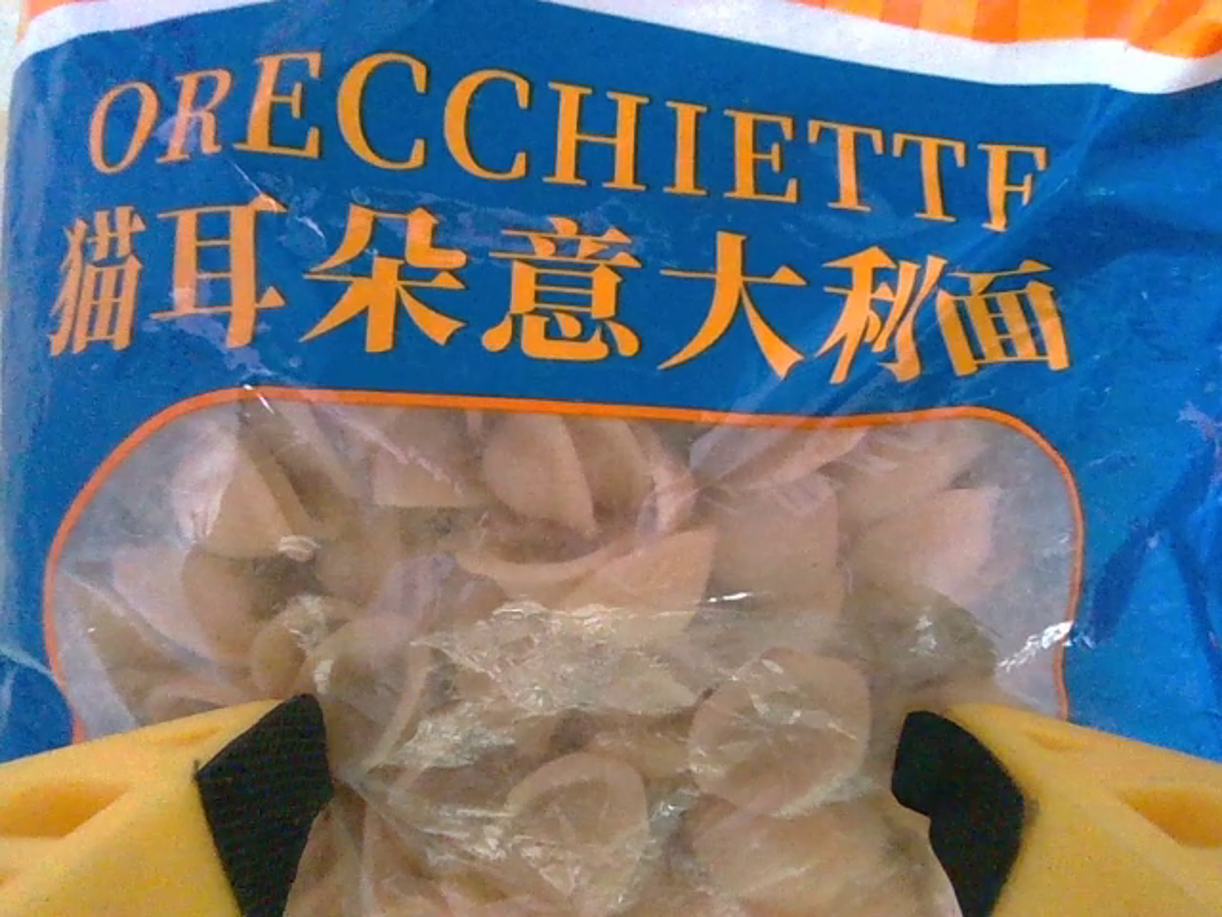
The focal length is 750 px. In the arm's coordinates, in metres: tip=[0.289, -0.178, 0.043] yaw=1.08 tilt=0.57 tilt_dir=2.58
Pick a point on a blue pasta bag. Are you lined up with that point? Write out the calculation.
Blue pasta bag: pixel (545, 383)
Where the gripper would land: (619, 692)
Error right in the image ≈ -0.010 m
Error up in the image ≈ 0.038 m
Image right, in the arm's axes = (cos(yaw), sin(yaw)) = (cos(1.08), sin(1.08)) = (0.471, 0.882)
Image up, in the arm's axes = (-sin(yaw), cos(yaw)) = (-0.882, 0.471)
Move = error right × image right + error up × image up = -0.010 × (0.471, 0.882) + 0.038 × (-0.882, 0.471) = (-0.038, 0.009) m
New position = tip + move = (0.289, -0.178) + (-0.038, 0.009) = (0.251, -0.169) m
Length of the move = √((-0.038)² + 0.009²) = 0.039 m
Lined up (within 0.02 m)? 0.039 ≥ 0.02, so no
